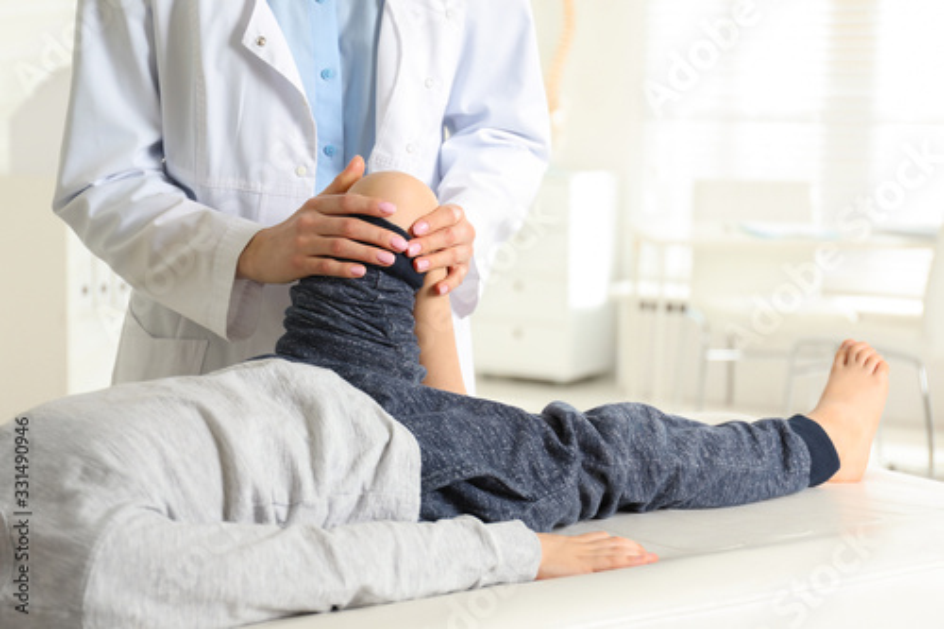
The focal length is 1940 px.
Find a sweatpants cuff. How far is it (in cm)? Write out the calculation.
Position in the image: (816, 448)
Edge pixels: (801, 416), (829, 478)
Size in the image = √((829 − 801)² + (478 − 416)²) = 68 px
Physical size ≈ 8.6 cm
Distance from the camera = focal length × physical size / size in the image = 1940 × 8.6 / 68 = 245.4 cm
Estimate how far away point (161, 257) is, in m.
2.375
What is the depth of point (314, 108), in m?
2.499
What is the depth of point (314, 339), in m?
2.268
